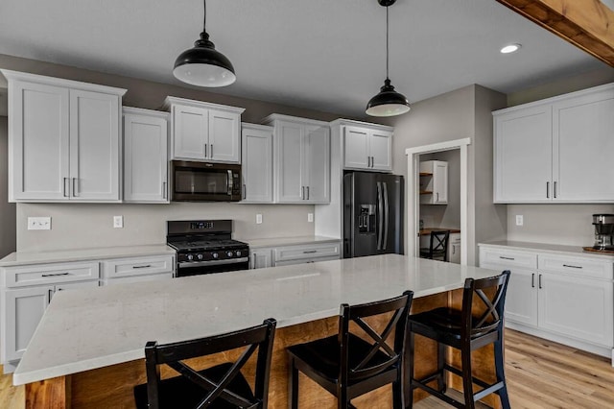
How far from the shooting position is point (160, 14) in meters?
2.49

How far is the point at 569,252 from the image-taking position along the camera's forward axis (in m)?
3.19

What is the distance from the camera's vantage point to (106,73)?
352 centimetres

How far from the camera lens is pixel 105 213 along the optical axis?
3496mm

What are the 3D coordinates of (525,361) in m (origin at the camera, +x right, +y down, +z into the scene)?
(1.80, 1.30, 2.91)

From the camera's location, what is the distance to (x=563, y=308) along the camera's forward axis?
322 cm

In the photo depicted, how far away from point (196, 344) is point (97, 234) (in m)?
3.04

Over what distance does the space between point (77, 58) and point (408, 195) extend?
12.7 ft

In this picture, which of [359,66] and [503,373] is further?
[359,66]

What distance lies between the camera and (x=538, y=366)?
282 centimetres

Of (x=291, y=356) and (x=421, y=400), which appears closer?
(x=291, y=356)

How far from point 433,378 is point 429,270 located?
67 centimetres

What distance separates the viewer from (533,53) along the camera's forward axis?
123 inches

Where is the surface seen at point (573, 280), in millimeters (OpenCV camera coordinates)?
(2385, 683, 3152)

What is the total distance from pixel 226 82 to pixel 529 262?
326 cm

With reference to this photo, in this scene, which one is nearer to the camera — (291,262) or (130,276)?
(130,276)

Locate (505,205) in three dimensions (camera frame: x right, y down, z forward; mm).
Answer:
(2342, 17, 4160)

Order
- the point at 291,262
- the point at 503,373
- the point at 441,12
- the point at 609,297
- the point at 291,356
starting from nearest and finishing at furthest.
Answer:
1. the point at 291,356
2. the point at 503,373
3. the point at 441,12
4. the point at 609,297
5. the point at 291,262

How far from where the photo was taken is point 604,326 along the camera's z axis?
296 centimetres

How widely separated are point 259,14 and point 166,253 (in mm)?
2129

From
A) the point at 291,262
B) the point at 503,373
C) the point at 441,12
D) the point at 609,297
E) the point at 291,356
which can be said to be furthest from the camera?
the point at 291,262

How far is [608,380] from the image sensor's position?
260 centimetres

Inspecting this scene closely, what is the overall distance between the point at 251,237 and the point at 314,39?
238 centimetres
